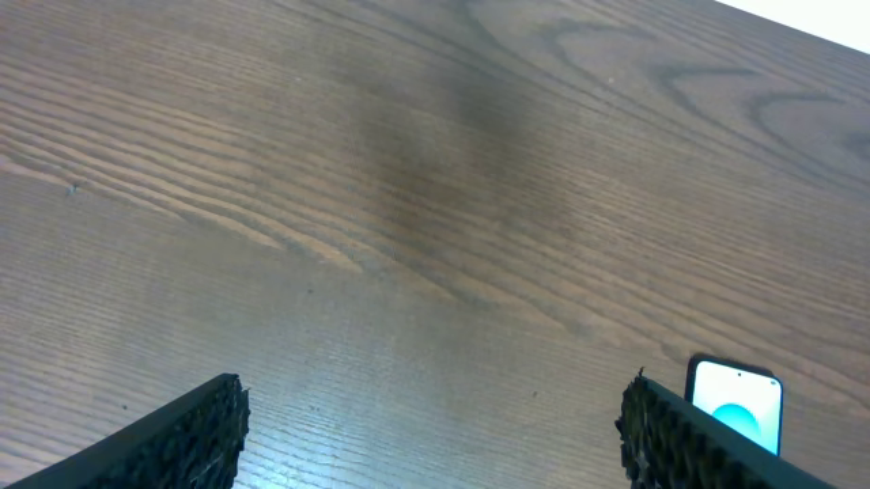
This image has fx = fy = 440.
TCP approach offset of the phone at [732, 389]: 186 mm
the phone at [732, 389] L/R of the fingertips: right
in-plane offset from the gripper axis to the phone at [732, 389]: right by 229 mm / down by 178 mm
